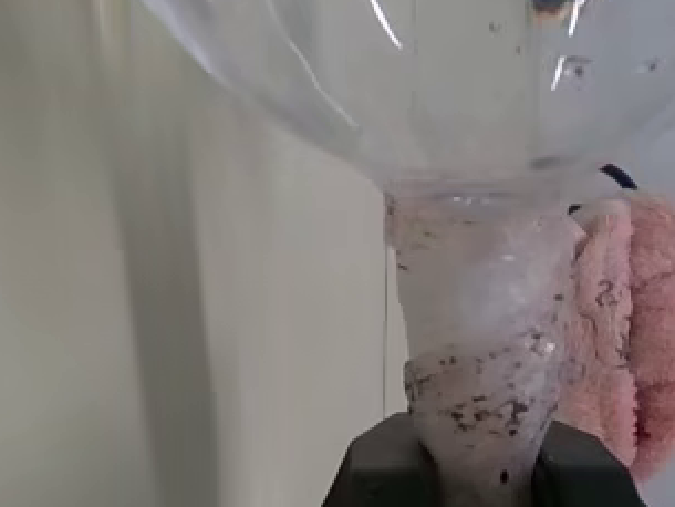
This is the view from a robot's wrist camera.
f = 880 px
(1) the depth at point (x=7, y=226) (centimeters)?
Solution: 7.6 cm
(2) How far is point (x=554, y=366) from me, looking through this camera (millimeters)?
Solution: 74 mm
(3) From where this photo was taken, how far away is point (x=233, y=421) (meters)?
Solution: 0.115 m
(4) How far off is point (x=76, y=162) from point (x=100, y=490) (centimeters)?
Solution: 3.3 cm
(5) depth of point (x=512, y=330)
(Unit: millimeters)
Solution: 71 mm
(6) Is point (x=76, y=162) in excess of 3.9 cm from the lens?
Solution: yes
